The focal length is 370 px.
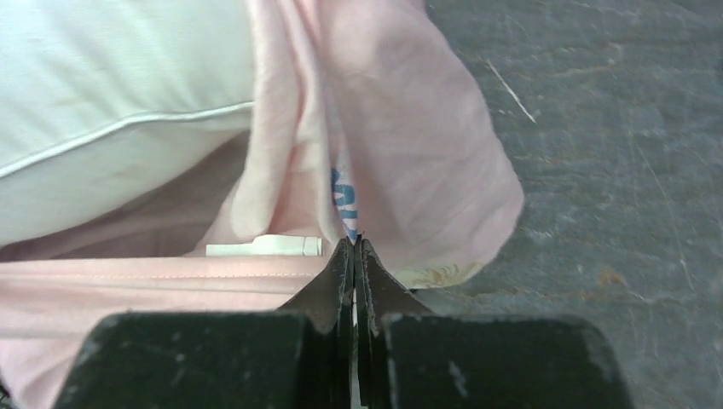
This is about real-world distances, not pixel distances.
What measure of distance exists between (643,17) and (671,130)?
10.6 cm

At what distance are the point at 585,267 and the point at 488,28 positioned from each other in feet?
0.72

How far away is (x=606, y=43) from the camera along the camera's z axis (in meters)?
0.32

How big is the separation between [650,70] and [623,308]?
0.653 feet

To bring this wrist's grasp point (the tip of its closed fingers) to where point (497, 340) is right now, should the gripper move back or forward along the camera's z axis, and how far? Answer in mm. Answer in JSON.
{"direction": "back", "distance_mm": 117}

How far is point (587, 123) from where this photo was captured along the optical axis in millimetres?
301

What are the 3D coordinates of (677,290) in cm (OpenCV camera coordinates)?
(23.3, 6.2, 26.7)

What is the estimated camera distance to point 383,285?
0.09 meters

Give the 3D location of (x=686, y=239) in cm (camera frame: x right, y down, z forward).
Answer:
(24.6, 2.5, 27.4)

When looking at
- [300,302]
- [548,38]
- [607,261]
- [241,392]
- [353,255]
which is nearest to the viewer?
[241,392]

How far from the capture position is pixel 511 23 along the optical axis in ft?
1.08

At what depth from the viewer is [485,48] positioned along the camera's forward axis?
1.068 ft

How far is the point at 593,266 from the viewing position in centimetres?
27.7

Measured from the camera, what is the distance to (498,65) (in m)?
0.32

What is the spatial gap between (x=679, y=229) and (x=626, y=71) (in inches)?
5.38

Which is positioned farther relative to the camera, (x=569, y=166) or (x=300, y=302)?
(x=569, y=166)

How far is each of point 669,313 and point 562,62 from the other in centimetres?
21.4

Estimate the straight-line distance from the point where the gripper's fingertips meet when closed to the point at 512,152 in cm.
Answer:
20.8

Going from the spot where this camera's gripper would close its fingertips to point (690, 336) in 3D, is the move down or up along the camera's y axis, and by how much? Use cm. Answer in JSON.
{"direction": "down", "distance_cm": 7.7}

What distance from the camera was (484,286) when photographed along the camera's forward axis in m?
0.28

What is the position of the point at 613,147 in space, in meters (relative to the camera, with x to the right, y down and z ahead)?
(0.205, -0.047, 0.295)

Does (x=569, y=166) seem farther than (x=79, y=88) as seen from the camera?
Yes

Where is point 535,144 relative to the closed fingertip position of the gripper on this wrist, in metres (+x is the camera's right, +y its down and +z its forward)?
(0.146, -0.067, 0.152)

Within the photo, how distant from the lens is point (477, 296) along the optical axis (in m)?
0.28

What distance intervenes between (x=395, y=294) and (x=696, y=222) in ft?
1.01

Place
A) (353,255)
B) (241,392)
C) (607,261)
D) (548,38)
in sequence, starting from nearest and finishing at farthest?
1. (241,392)
2. (353,255)
3. (607,261)
4. (548,38)
